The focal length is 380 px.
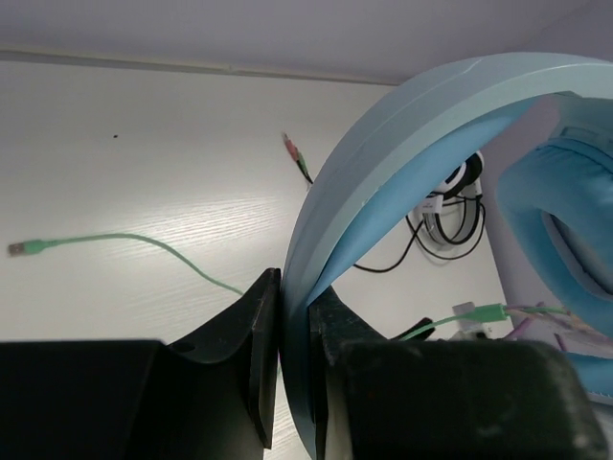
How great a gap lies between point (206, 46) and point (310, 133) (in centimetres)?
20.5

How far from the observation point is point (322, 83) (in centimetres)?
66.2

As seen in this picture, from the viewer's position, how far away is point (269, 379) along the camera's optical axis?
0.105 metres

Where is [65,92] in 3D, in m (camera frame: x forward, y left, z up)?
(0.443, 0.291, 0.171)

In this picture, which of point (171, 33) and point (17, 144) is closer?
point (17, 144)

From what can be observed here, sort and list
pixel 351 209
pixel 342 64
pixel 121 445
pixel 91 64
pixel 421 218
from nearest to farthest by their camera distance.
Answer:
pixel 121 445 < pixel 351 209 < pixel 91 64 < pixel 342 64 < pixel 421 218

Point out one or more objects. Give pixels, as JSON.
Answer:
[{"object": "padded band", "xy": [383, 182]}]

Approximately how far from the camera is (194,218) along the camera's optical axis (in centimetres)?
49.7

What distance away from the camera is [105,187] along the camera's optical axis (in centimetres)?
44.7

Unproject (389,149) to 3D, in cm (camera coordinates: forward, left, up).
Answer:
(10.1, -2.2, 2.3)

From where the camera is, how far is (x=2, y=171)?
0.396 m

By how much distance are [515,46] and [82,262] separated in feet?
2.788

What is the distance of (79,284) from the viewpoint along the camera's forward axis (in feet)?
1.358

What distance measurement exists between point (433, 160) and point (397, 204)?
0.017 m

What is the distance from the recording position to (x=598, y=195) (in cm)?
13.7

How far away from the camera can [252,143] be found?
565mm

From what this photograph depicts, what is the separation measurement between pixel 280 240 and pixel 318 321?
0.469 m

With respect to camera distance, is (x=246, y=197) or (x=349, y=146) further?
(x=246, y=197)
